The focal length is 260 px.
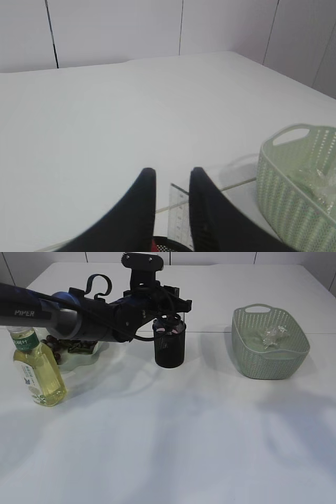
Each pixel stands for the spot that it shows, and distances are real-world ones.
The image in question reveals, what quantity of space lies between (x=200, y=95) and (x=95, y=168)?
0.341 m

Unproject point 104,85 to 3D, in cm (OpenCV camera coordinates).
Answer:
(-16.6, -8.1, 67.2)

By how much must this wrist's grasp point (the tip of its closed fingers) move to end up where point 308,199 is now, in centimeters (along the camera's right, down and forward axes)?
(13.1, 4.7, 12.6)

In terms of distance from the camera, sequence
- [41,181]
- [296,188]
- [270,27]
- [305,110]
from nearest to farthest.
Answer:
[296,188] < [41,181] < [305,110] < [270,27]

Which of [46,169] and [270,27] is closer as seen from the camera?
[46,169]

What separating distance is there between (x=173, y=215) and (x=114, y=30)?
0.726 m

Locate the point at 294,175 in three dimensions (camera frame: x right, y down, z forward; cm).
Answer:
(18.3, 8.4, 37.9)

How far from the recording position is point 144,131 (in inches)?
19.62

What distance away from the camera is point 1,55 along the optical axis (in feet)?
2.353

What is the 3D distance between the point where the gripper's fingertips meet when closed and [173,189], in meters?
0.045

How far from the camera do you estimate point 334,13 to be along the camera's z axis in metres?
1.098

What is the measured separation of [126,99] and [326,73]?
1.035 m

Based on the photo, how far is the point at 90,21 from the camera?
76.0 centimetres

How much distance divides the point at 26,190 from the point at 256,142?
387 millimetres

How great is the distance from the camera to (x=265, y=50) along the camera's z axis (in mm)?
1062

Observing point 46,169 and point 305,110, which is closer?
point 46,169

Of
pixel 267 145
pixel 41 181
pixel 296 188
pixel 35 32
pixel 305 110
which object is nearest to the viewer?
pixel 296 188

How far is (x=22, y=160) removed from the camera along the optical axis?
411mm

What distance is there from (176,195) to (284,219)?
0.187 m

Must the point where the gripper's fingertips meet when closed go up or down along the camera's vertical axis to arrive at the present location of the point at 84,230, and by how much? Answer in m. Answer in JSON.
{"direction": "down", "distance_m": 0.103}

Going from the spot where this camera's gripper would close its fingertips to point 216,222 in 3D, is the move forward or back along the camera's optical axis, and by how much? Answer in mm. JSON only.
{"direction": "back", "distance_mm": 46}

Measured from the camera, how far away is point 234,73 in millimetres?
797

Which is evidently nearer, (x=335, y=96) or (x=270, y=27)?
(x=270, y=27)

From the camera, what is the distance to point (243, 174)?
40.9 cm

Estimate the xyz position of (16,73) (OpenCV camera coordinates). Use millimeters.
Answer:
(-416, -121, 716)

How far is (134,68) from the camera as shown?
790 mm

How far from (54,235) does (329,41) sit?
1305 mm
